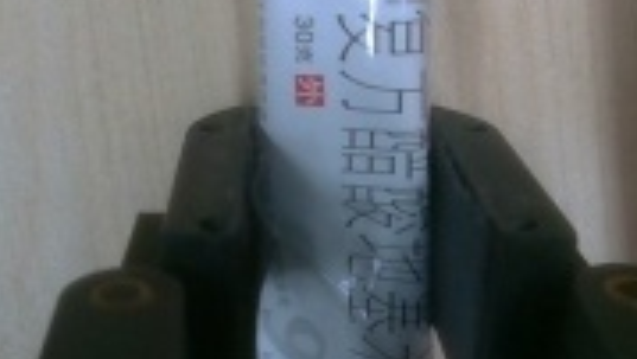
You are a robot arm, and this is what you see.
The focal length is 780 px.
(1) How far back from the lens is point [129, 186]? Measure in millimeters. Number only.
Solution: 116
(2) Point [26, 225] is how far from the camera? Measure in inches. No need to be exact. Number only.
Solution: 5
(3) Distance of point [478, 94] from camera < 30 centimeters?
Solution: yes
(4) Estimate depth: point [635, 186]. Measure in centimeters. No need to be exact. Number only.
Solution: 12
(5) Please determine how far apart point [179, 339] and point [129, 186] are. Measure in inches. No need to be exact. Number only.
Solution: 2
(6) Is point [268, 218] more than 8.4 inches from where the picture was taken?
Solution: no
